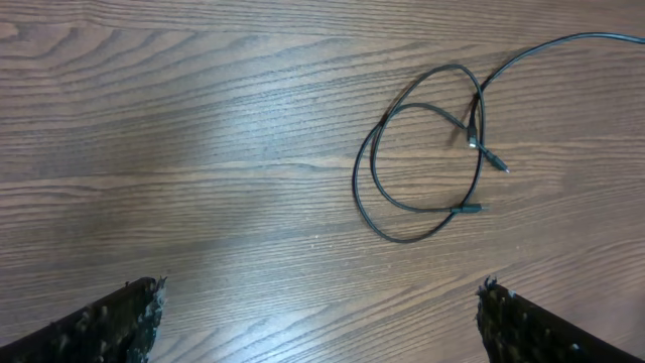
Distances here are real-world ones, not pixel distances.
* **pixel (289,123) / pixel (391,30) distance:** 150 mm
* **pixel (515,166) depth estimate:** 422 mm
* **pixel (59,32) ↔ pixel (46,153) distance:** 98 mm
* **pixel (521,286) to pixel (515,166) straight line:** 168 mm
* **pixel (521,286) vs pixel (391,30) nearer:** pixel (391,30)
